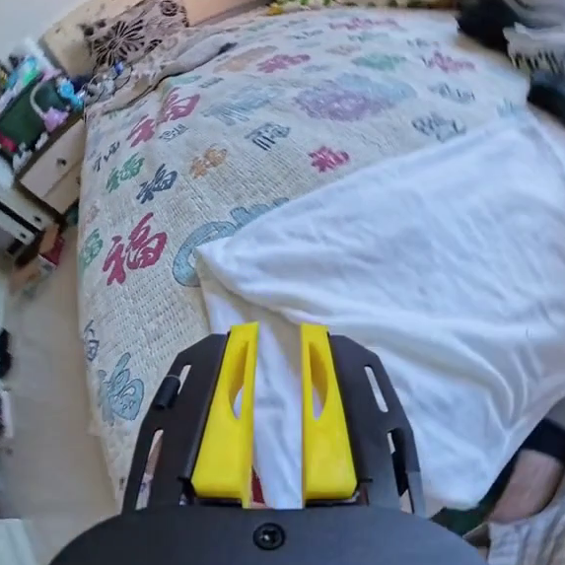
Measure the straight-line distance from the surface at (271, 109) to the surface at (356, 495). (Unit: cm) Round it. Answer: around 55 cm
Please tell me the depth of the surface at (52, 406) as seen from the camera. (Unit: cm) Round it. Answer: around 100 cm
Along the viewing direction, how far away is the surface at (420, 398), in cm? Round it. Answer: around 18 cm
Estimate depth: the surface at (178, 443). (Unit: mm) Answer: around 64 mm
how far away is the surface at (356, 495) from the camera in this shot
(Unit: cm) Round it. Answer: around 5 cm
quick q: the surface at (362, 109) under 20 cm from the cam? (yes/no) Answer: no
